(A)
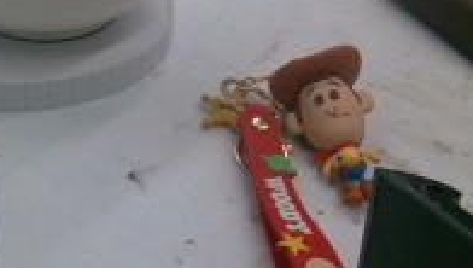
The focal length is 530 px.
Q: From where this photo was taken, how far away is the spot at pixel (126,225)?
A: 18.3 centimetres
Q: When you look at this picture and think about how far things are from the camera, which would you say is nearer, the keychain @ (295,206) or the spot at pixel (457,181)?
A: the keychain @ (295,206)
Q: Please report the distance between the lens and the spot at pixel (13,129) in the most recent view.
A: 21.0 centimetres
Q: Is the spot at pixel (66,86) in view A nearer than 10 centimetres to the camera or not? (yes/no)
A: no
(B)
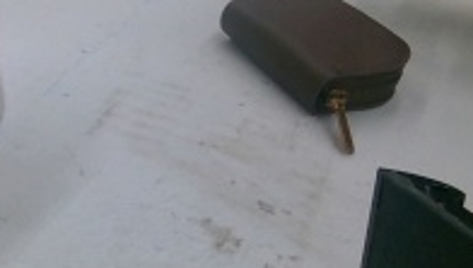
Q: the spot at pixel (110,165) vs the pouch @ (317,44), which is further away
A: the pouch @ (317,44)
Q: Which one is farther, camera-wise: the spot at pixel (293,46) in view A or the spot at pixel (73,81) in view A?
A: the spot at pixel (293,46) in view A
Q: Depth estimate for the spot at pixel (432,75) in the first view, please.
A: 31.6 centimetres
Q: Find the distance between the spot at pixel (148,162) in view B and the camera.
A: 25.9 centimetres
